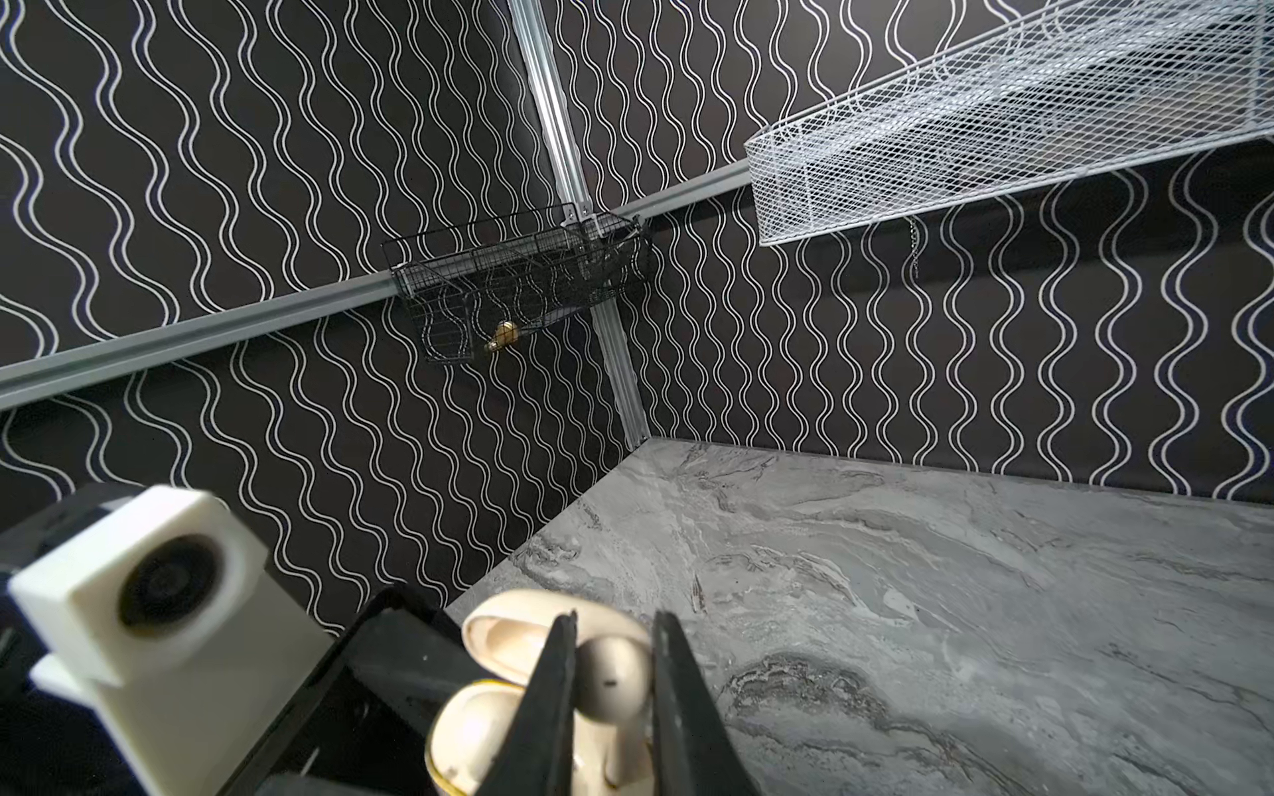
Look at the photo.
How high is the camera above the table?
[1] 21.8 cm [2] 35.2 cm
[2]
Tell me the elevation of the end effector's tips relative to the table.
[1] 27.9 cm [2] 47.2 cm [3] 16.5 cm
[1]
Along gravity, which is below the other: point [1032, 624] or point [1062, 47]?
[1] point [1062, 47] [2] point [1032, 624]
[2]
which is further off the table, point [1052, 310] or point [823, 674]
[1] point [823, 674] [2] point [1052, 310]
[2]
